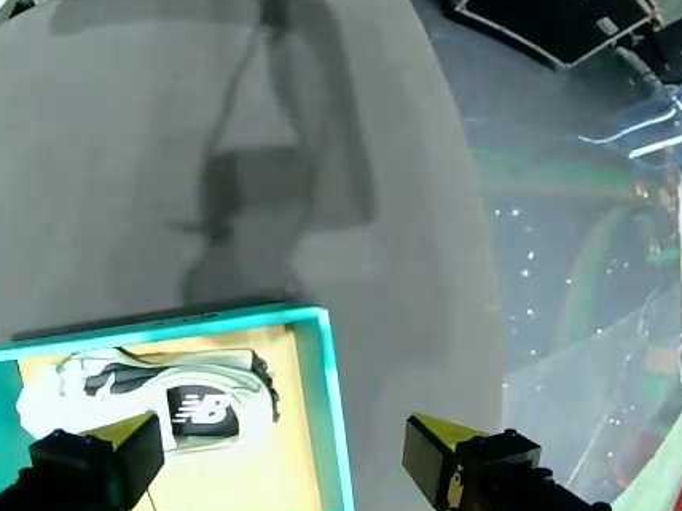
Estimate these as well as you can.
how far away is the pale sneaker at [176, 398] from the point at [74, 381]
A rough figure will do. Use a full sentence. The straight-line distance between the point at [74, 381] and the pale sneaker at [176, 398] is 11 centimeters.
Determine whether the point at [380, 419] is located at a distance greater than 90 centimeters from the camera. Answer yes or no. no
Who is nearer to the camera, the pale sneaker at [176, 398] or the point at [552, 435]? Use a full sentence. When the pale sneaker at [176, 398] and the point at [552, 435] are compared by distance to the camera, the closer is the pale sneaker at [176, 398].
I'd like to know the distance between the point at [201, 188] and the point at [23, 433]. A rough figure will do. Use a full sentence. The point at [201, 188] and the point at [23, 433] sit about 38 centimeters from each other.
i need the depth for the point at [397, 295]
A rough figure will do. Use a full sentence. The point at [397, 295] appears at a camera distance of 39 centimeters.
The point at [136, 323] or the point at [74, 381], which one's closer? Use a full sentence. Of the point at [74, 381] and the point at [136, 323], nearest the camera position is the point at [74, 381].
